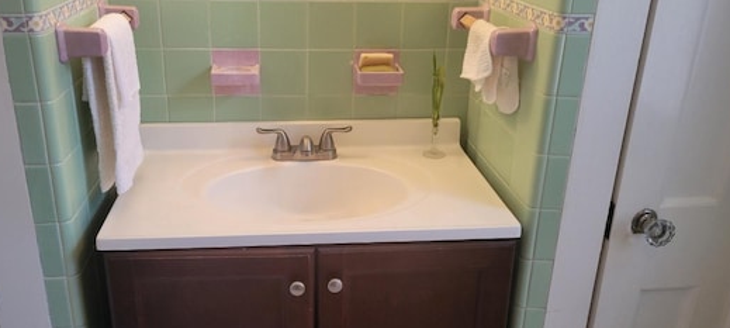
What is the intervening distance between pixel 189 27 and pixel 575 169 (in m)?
0.99

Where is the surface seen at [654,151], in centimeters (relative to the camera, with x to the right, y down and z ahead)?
(59, -3, 128)

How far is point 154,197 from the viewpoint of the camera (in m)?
1.39

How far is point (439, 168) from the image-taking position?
1626mm

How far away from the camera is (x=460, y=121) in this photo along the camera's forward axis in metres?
1.77

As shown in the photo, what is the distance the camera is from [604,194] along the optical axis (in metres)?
1.31

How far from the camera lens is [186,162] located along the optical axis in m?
1.60

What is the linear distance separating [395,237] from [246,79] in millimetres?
591

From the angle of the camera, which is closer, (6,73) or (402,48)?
(6,73)

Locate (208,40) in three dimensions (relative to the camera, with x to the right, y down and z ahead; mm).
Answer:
(-400, -317, 1584)

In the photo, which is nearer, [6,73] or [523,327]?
[6,73]

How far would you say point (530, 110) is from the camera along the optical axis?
1323mm

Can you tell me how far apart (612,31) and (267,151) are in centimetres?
91

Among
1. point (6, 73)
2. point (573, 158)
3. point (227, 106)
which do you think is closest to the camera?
point (6, 73)

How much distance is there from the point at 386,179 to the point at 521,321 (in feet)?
1.55

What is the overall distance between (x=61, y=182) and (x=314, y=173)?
65 cm

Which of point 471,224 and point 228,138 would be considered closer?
point 471,224

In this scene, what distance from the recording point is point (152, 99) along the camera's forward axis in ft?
5.32

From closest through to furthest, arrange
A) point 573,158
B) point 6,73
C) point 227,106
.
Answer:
point 6,73, point 573,158, point 227,106

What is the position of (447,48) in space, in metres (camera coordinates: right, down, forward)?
(0.22, -0.31, 1.70)

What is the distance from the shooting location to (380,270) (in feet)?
4.31

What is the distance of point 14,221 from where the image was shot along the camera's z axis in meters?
1.15

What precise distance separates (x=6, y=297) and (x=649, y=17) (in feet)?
4.47
